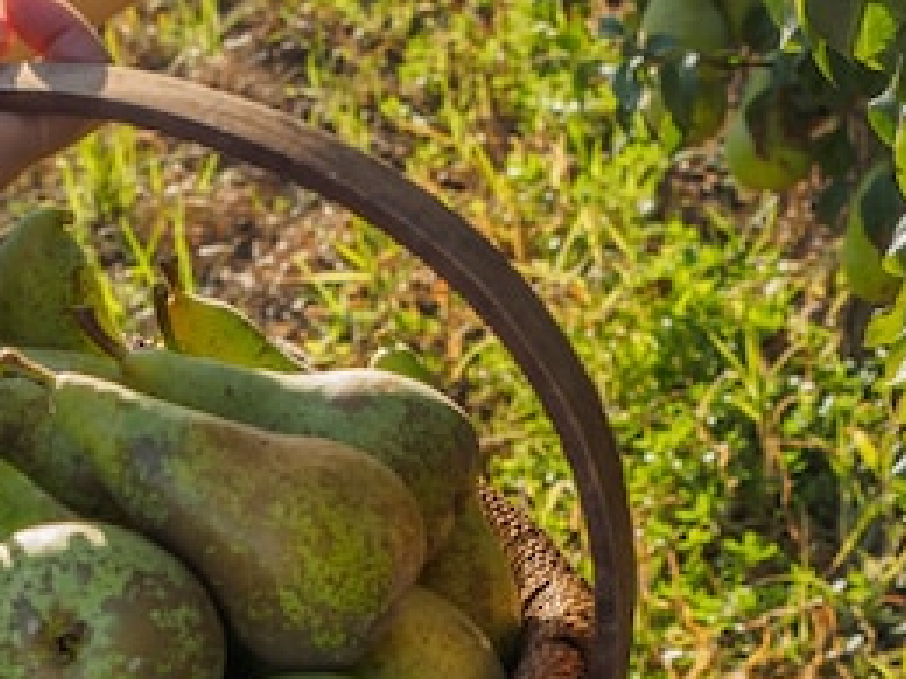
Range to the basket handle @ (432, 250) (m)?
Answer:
1.033 m.
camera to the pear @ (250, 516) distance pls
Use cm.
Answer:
105.8 cm.
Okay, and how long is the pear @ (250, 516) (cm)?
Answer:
12.9 cm.
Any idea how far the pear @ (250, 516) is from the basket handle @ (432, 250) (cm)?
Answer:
9.5 cm.
